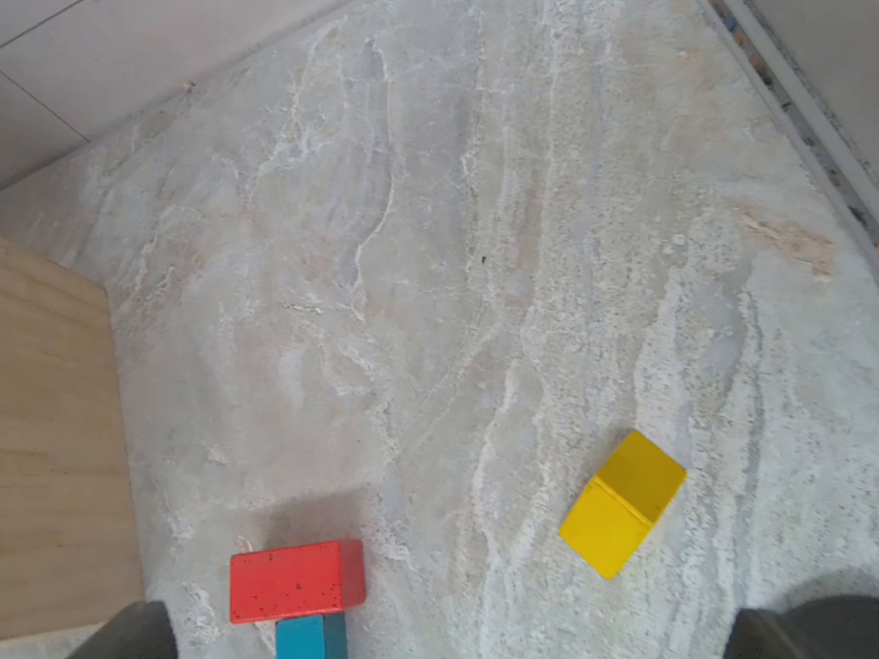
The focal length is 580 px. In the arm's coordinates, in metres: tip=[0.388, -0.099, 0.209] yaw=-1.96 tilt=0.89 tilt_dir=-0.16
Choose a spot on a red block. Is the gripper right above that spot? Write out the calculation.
Red block: pixel (306, 580)
Going straight down, the gripper lands at: (567, 580)
Offset right in the picture ≈ -0.118 m
Offset up in the picture ≈ -0.001 m
Picture right, in the arm's axes = (cos(yaw), sin(yaw)) = (cos(-1.96), sin(-1.96)) = (-0.379, -0.925)
Picture up, in the arm's axes = (-sin(yaw), cos(yaw)) = (0.925, -0.379)
Move = offset right × picture right + offset up × picture up = -0.118 × (-0.379, -0.925) + (-0.001) × (0.925, -0.379) = (0.044, 0.110) m
New position = tip + move = (0.388, -0.099) + (0.044, 0.110) = (0.432, 0.011) m
Distance to move = √(0.044² + 0.110²) = 0.118 m
Lined up (within 0.02 m)? 0.118 ≥ 0.02, so no
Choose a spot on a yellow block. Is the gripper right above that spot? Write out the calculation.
Yellow block: pixel (636, 482)
Going straight down, the gripper lands at: (567, 580)
Offset right in the picture ≈ 0.034 m
Offset up in the picture ≈ 0.038 m
Picture right, in the arm's axes = (cos(yaw), sin(yaw)) = (cos(-1.96), sin(-1.96)) = (-0.379, -0.925)
Picture up, in the arm's axes = (-sin(yaw), cos(yaw)) = (0.925, -0.379)
Move = offset right × picture right + offset up × picture up = 0.034 × (-0.379, -0.925) + 0.038 × (0.925, -0.379) = (0.022, -0.046) m
New position = tip + move = (0.388, -0.099) + (0.022, -0.046) = (0.410, -0.145) m
Distance to move = √(0.022² + (-0.046)²) = 0.051 m
Lined up (within 0.02 m)? 0.051 ≥ 0.02, so no
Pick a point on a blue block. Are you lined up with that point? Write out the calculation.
Blue block: pixel (311, 649)
Going straight down, the gripper lands at: (567, 580)
Offset right in the picture ≈ -0.115 m
Offset up in the picture ≈ -0.028 m
Picture right, in the arm's axes = (cos(yaw), sin(yaw)) = (cos(-1.96), sin(-1.96)) = (-0.379, -0.925)
Picture up, in the arm's axes = (-sin(yaw), cos(yaw)) = (0.925, -0.379)
Move = offset right × picture right + offset up × picture up = -0.115 × (-0.379, -0.925) + (-0.028) × (0.925, -0.379) = (0.018, 0.117) m
New position = tip + move = (0.388, -0.099) + (0.018, 0.117) = (0.406, 0.018) m
Distance to move = √(0.018² + 0.117²) = 0.118 m
Lined up (within 0.02 m)? 0.118 ≥ 0.02, so no
